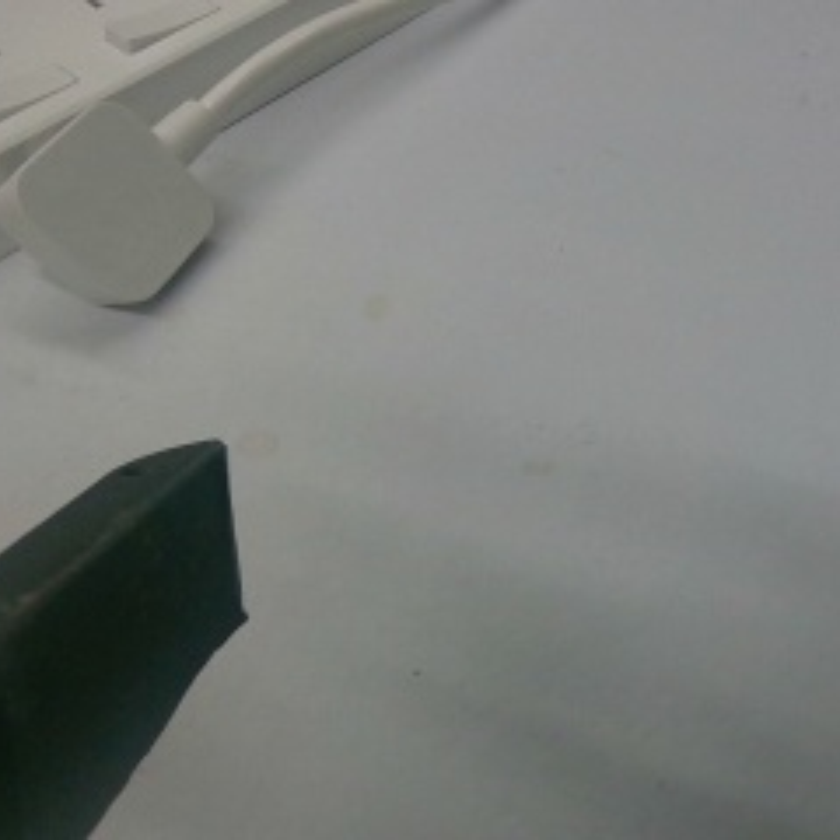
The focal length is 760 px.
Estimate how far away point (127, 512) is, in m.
0.070
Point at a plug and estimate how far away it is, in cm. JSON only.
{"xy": [106, 208], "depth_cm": 16.7}
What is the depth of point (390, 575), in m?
0.135
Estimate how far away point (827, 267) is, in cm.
17.4
